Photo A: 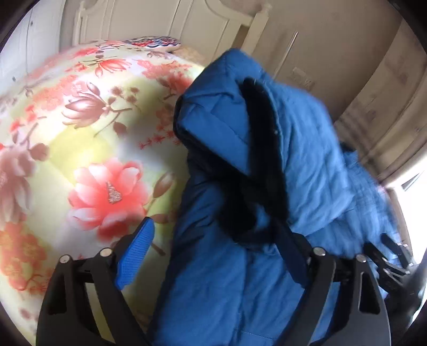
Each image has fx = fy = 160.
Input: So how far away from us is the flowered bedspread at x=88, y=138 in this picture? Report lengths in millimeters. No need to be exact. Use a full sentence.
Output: The distance between the lens and the flowered bedspread at x=88, y=138 is 122 millimetres.
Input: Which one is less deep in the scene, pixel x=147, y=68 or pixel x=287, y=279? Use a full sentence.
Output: Of pixel x=147, y=68 and pixel x=287, y=279, the one in front from the camera's view is pixel x=287, y=279.
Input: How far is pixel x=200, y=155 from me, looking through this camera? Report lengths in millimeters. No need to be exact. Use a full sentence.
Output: Seen from the camera, pixel x=200, y=155 lies at a depth of 124 millimetres.
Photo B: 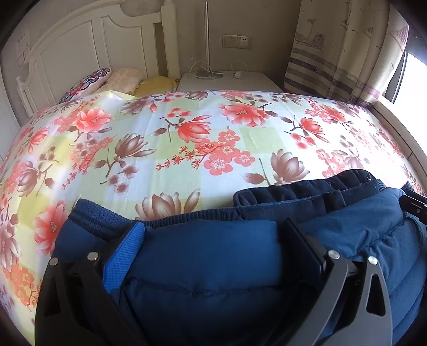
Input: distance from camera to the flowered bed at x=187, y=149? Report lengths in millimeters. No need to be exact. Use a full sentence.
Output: Measured from the camera, the flowered bed at x=187, y=149 is 205 millimetres away.
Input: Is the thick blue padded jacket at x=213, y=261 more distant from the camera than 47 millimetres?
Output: Yes
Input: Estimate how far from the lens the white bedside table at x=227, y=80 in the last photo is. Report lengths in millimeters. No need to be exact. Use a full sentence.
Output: The white bedside table at x=227, y=80 in the last photo appears at a camera distance of 750 millimetres.
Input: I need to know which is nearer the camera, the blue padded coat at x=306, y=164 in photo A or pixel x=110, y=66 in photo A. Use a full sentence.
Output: Of the blue padded coat at x=306, y=164 in photo A and pixel x=110, y=66 in photo A, nearest the camera position is the blue padded coat at x=306, y=164 in photo A.
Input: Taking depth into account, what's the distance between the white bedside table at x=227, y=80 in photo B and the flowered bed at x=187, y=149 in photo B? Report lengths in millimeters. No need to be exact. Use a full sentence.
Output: Between the white bedside table at x=227, y=80 in photo B and the flowered bed at x=187, y=149 in photo B, the distance is 720 millimetres.
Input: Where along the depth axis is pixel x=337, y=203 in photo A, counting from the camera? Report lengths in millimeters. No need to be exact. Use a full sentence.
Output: Looking through the camera, pixel x=337, y=203 in photo A is about 114 millimetres away.
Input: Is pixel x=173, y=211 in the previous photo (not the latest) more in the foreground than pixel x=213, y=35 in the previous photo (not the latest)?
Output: Yes
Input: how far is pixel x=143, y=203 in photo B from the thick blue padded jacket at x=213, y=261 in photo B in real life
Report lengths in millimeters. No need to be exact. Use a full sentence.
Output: The thick blue padded jacket at x=213, y=261 in photo B and pixel x=143, y=203 in photo B are 102 millimetres apart.
